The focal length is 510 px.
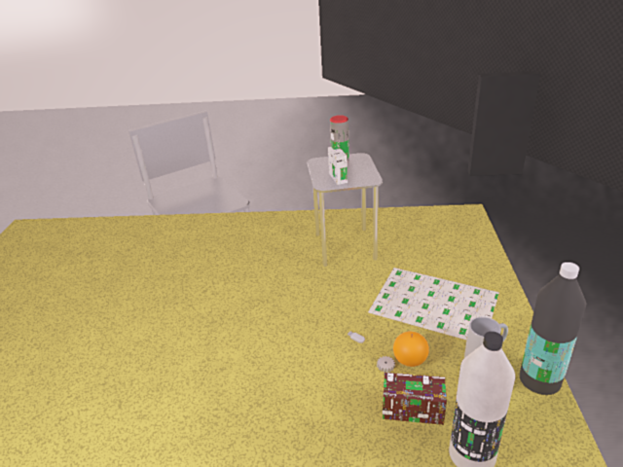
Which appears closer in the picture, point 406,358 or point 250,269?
point 406,358

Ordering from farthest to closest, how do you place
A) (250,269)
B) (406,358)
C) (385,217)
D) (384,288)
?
1. (385,217)
2. (250,269)
3. (384,288)
4. (406,358)

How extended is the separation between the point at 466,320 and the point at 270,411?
548mm

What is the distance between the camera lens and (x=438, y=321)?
1.31 metres

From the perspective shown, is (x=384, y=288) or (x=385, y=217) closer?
(x=384, y=288)

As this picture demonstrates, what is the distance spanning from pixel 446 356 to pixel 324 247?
47.3 cm

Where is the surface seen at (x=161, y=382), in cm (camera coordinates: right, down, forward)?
(-35.1, 34.8, 119.9)

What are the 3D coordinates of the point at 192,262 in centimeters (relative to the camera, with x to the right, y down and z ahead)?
(-37.1, 8.9, 159.9)

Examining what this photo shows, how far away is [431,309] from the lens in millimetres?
1351

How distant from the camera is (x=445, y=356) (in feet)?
3.98

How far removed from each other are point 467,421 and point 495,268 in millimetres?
678

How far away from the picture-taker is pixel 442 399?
102.5 cm

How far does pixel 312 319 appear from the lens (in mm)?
1348

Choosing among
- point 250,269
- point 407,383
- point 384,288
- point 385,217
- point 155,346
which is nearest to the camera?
point 407,383

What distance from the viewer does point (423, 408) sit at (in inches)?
40.91

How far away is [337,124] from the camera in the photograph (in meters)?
1.44

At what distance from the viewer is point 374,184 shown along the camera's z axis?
139.4 centimetres

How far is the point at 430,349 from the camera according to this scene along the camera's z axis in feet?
4.05

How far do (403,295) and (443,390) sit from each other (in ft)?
1.29

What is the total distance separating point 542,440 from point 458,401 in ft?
0.82

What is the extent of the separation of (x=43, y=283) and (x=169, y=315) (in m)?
0.46

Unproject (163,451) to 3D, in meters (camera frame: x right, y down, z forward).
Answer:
(-0.302, 0.445, 1.046)
